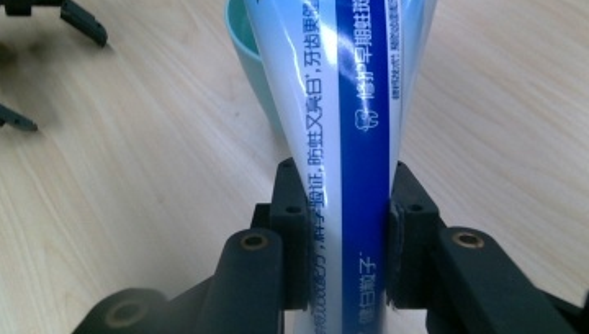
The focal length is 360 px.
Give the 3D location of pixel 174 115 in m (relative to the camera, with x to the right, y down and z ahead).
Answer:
(-0.096, -0.042, 0.289)

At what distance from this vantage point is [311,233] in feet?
0.275

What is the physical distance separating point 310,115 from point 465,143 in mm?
213

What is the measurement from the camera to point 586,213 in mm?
225

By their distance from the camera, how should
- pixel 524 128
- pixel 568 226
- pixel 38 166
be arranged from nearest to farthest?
pixel 568 226 → pixel 524 128 → pixel 38 166

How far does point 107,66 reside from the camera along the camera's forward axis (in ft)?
1.044

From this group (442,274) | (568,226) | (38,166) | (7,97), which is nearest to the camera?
(442,274)

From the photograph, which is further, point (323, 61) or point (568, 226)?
point (568, 226)

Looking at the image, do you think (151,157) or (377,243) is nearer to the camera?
(377,243)

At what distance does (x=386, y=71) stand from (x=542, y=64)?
272 millimetres

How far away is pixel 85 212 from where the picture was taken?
0.261 m

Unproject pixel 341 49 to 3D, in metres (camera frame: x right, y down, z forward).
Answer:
(0.010, -0.025, 0.076)

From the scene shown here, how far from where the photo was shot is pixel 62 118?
11.77 inches

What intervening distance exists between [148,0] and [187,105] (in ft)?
0.451

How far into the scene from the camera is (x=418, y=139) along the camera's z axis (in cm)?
25.8

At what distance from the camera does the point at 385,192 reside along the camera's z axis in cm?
8.1

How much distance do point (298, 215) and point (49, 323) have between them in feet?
0.779

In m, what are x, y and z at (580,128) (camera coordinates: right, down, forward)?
(0.207, -0.028, 0.249)

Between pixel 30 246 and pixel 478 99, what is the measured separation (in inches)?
13.55

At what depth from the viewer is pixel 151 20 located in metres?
0.336

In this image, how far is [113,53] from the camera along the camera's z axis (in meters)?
0.324

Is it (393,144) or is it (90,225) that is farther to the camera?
(90,225)
